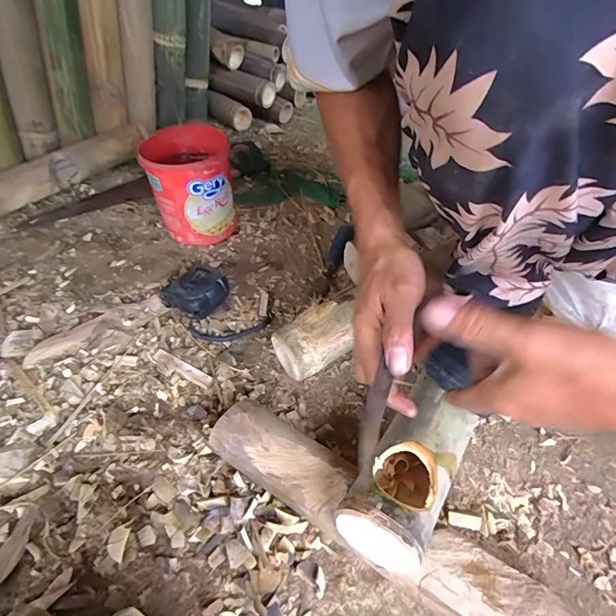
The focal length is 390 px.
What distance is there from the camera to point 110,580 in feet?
1.199

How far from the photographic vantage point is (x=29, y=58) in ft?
2.330

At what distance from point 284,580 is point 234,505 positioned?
81 millimetres

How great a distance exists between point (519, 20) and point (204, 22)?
3.256 ft

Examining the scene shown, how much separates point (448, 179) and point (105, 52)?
0.870 metres

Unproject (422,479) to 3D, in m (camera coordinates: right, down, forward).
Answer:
(0.118, 0.177, 0.406)

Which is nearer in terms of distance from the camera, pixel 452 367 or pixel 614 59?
pixel 614 59

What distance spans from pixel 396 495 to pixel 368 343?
185 millimetres

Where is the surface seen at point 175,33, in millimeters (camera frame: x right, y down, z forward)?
(-293, -606, 870)

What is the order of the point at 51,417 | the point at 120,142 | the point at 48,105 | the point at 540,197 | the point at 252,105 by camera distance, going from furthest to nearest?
the point at 252,105, the point at 120,142, the point at 48,105, the point at 51,417, the point at 540,197

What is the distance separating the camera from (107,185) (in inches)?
30.69

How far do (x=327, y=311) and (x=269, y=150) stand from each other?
0.609m

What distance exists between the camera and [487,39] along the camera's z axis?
0.156m

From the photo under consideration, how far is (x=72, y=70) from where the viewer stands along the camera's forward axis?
29.94 inches

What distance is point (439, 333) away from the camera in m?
0.248

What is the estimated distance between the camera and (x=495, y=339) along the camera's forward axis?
23.2 cm

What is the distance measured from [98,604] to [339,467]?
0.801 feet

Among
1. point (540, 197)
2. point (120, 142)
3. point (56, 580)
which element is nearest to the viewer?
point (540, 197)

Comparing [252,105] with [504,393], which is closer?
[504,393]

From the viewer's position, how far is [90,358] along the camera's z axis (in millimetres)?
523

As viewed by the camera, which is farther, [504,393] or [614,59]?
[504,393]

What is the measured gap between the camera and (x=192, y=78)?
96.2 cm

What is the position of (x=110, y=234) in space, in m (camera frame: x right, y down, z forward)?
(-0.362, -0.134, 0.722)
